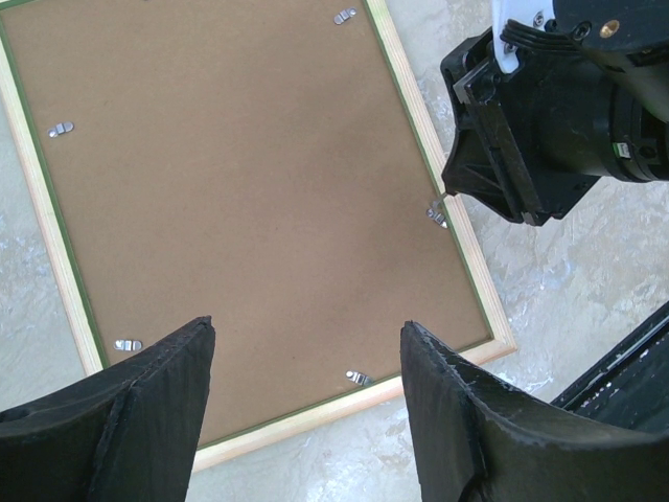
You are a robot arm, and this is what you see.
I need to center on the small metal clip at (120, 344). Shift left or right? Left
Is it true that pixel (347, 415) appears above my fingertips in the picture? No
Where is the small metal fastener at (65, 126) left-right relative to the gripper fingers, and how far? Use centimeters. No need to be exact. Left: 22 centimeters
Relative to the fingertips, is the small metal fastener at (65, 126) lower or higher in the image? Higher
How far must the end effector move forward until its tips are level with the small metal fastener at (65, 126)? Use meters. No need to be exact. 0.26 meters
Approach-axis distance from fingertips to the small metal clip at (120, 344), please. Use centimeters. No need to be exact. 11 centimeters
